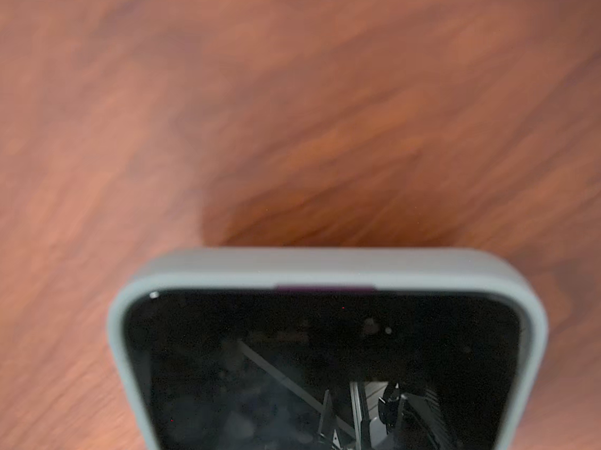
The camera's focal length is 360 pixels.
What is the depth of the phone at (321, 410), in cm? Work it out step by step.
True span ≈ 7.5 cm
Edge pixels: (133, 410), (523, 410)
Span in the image = 523 − 133 = 390 px
Distance from the camera = focal length × true span / span in the image = 360 × 7.5 / 390 = 6.9 cm
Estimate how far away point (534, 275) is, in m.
0.08
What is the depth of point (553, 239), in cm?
7.5
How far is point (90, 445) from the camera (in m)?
0.12
